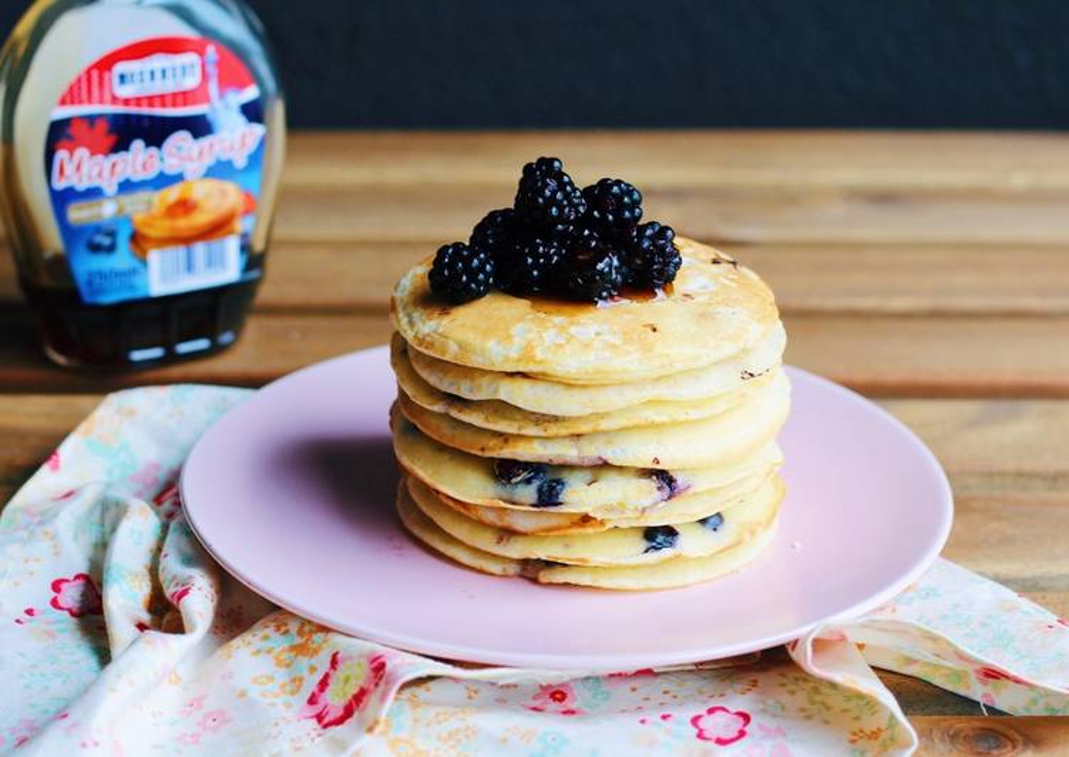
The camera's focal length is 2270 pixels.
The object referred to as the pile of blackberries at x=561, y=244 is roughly 7 centimeters long.
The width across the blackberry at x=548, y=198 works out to 2 centimeters.
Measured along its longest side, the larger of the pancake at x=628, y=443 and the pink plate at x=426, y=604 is the pink plate.
